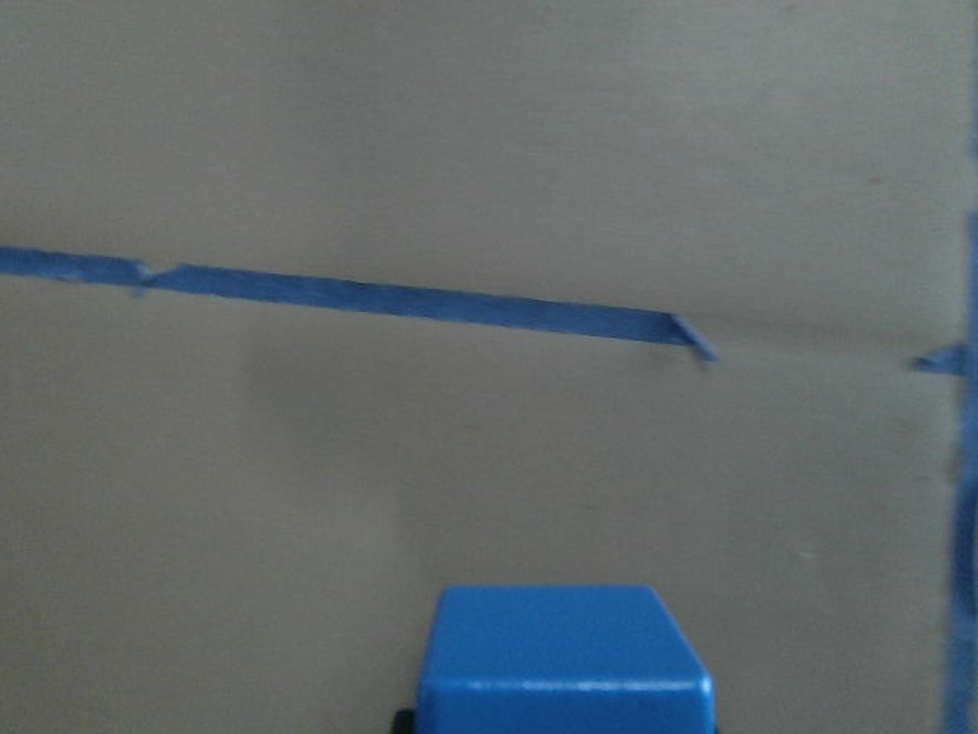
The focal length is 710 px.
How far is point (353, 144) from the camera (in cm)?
23.5
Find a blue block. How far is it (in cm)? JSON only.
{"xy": [561, 684], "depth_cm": 12.7}
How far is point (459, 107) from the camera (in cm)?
23.2
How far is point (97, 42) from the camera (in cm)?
24.8
